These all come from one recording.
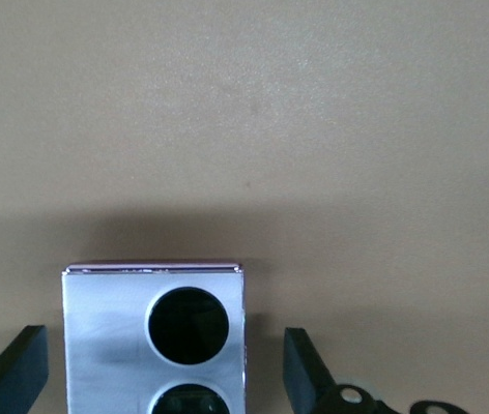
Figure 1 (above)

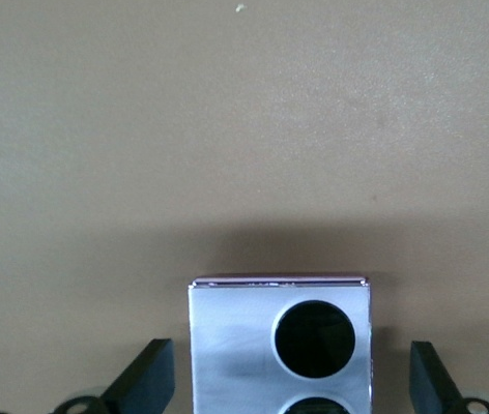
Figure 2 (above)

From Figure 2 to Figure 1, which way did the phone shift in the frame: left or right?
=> Left.
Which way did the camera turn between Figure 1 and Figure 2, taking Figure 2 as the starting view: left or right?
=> Right.
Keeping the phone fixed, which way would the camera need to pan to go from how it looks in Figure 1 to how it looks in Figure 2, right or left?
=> Left.
